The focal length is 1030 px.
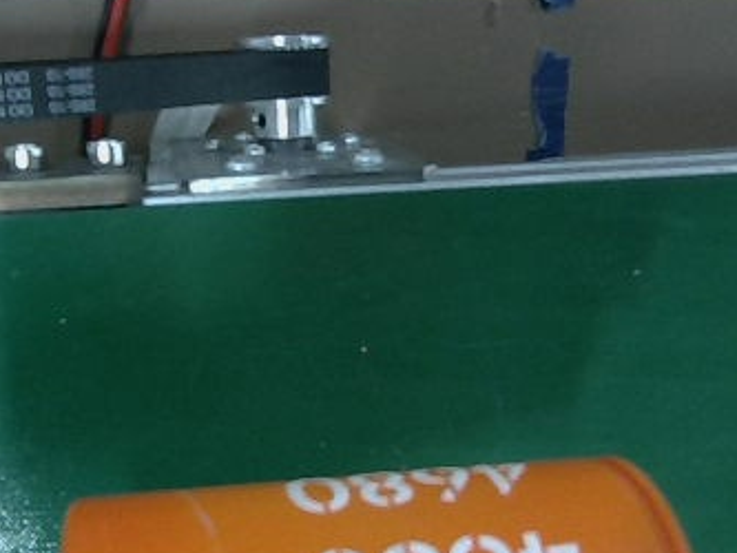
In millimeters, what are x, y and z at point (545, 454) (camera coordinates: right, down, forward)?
(36, 36, 212)

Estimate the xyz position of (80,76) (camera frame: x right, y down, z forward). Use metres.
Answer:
(-0.054, -0.038, 0.190)

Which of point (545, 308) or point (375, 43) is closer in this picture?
point (545, 308)

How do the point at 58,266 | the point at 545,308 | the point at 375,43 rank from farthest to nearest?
the point at 375,43
the point at 545,308
the point at 58,266

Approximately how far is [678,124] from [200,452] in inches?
6.24

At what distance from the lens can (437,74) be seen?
0.261m

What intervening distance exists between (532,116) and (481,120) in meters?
0.014

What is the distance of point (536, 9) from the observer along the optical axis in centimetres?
26.2

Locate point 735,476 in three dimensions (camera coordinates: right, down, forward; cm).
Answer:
(7.7, 4.2, 22.2)

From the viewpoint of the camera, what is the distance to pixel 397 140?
26.3cm

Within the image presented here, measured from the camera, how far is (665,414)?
0.215 m

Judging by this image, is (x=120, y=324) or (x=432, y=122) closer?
(x=120, y=324)

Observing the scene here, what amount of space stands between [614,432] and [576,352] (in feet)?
0.065

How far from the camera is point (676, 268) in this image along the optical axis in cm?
20.7

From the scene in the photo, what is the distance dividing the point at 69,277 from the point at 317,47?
72mm

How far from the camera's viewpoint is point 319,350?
197 millimetres

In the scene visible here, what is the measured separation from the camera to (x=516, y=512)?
5.39 inches

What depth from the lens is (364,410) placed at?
0.663 feet

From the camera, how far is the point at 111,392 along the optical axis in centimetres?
19.1

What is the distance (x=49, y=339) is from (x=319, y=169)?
0.198 feet

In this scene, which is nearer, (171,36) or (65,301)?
(65,301)

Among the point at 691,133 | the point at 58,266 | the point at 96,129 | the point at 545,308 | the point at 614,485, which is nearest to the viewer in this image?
the point at 614,485

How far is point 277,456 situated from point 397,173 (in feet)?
0.196
